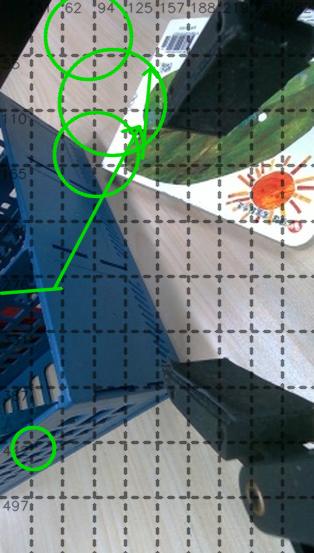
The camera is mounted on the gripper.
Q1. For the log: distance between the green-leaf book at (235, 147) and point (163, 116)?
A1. About 10.7 centimetres.

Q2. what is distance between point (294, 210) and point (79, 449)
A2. About 22.2 centimetres.

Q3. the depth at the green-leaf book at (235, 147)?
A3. About 18.4 centimetres.

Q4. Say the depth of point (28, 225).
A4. About 16.1 centimetres.

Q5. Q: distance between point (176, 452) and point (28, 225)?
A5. About 15.7 centimetres.

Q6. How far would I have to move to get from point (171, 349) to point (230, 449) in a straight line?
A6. About 13.0 centimetres.

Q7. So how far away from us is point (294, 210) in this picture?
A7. About 15.9 centimetres.

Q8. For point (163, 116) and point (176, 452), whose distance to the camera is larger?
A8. Point (176, 452).

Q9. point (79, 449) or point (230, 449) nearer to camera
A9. Point (230, 449).

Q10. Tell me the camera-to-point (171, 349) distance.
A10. About 19.3 centimetres.

